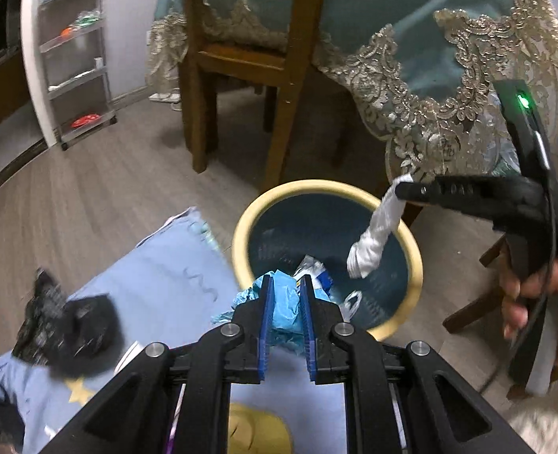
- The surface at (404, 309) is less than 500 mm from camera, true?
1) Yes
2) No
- 1
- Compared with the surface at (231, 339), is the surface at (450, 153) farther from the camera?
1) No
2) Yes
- 2
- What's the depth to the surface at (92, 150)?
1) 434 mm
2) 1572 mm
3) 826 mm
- 3
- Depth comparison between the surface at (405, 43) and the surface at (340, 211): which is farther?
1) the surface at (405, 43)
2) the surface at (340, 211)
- 2
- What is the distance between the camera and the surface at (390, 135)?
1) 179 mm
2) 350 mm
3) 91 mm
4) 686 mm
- 2
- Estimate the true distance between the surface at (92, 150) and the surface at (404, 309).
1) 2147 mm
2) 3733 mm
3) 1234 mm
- 3
